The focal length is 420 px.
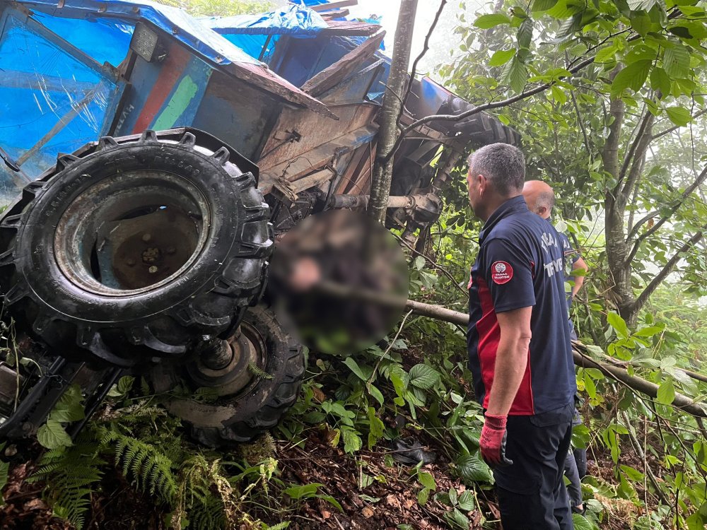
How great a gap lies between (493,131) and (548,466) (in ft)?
14.4

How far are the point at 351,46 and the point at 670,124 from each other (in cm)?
822

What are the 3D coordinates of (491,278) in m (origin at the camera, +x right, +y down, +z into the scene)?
(0.70, 0.07, 2.09)

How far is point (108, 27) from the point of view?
3738 mm

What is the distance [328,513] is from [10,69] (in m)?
4.69

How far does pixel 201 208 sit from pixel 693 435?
3.59 m

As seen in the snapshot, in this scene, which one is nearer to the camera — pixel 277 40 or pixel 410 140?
pixel 277 40

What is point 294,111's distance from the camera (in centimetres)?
352

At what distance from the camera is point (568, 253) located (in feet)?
9.45

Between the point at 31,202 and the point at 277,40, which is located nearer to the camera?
the point at 31,202

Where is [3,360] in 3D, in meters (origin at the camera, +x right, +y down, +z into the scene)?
(-1.73, 0.47, 2.04)

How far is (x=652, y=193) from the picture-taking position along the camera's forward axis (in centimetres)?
445

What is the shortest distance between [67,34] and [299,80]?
86.6 inches

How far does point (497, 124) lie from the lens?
5402mm

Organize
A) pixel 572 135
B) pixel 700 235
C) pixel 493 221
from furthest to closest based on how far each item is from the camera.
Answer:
1. pixel 572 135
2. pixel 700 235
3. pixel 493 221

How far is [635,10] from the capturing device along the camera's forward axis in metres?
1.32

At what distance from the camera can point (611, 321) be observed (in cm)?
209

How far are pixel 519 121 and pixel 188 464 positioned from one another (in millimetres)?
5583

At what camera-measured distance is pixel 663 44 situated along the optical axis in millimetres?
1352

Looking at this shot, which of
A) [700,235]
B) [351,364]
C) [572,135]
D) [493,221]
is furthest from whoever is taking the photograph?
[572,135]

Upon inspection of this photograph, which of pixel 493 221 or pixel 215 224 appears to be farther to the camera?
pixel 493 221

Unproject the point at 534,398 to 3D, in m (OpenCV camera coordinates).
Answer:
(0.93, 0.69, 2.14)

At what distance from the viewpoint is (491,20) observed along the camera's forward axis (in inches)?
63.6
